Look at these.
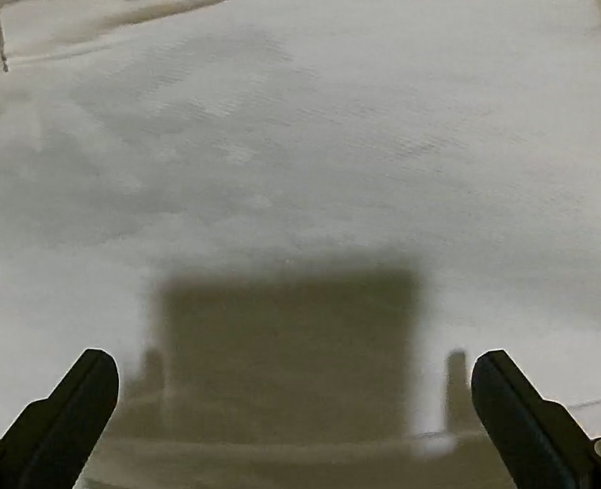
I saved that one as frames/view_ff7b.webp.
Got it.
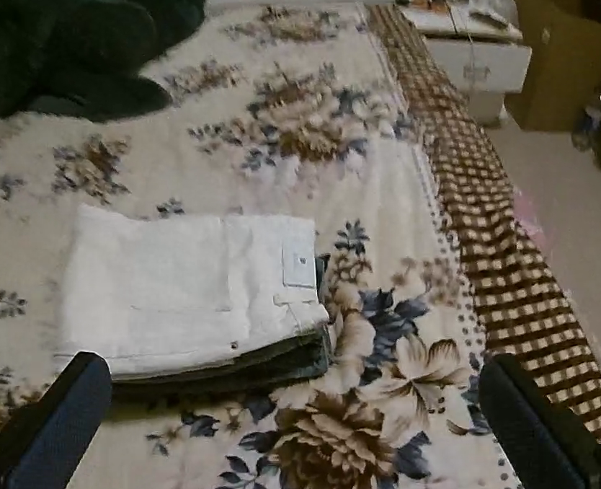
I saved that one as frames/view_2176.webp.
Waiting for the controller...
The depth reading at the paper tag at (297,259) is 45 cm.
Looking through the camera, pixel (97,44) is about 88 cm away.
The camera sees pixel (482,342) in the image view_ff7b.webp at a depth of 18 cm.
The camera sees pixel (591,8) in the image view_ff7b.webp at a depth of 15 cm.
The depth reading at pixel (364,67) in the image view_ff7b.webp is 17 cm.
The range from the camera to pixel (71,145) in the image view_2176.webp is 81 cm.
